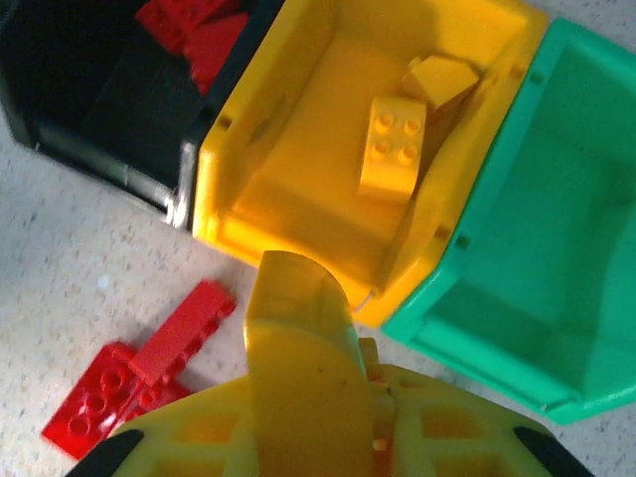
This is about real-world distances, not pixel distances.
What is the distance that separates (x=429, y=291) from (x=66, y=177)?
243 millimetres

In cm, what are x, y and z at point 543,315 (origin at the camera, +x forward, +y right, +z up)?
(25.3, 14.7, -4.8)

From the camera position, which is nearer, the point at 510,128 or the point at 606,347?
the point at 510,128

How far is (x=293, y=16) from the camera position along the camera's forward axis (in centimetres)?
18.7

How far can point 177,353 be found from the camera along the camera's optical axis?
22.0 cm

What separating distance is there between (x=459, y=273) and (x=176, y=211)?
0.501 feet

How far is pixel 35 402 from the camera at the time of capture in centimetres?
24.6

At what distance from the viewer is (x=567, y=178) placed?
26.0 cm

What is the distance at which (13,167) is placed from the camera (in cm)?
25.8

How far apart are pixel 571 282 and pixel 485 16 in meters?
0.17

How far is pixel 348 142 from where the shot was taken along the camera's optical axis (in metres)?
0.26

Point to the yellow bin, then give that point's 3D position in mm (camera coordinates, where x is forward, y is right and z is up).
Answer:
(239,160), at (207, -42, 44)

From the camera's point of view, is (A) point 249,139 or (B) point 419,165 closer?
(A) point 249,139

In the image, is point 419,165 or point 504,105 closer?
point 504,105

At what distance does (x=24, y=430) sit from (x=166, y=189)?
18.4 cm

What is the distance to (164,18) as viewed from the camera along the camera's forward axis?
0.24 metres

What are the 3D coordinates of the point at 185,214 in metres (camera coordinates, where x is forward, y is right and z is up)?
(0.216, -0.074, 0.016)

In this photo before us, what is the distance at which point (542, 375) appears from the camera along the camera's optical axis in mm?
211
